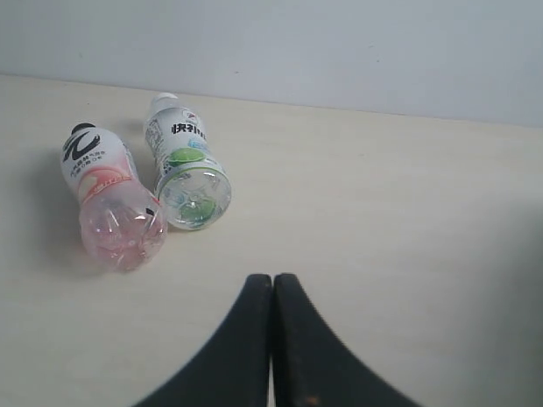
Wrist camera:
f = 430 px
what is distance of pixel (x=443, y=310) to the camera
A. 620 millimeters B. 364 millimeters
B. 364 millimeters
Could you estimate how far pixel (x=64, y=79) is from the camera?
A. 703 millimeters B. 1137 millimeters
A. 703 millimeters
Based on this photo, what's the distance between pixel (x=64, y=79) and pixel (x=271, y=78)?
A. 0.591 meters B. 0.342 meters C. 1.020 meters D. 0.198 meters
B. 0.342 meters
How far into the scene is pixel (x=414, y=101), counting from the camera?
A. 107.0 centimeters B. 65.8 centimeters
B. 65.8 centimeters
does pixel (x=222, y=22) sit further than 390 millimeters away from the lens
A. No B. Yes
B. Yes
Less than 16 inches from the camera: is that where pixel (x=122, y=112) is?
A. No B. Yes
A. No
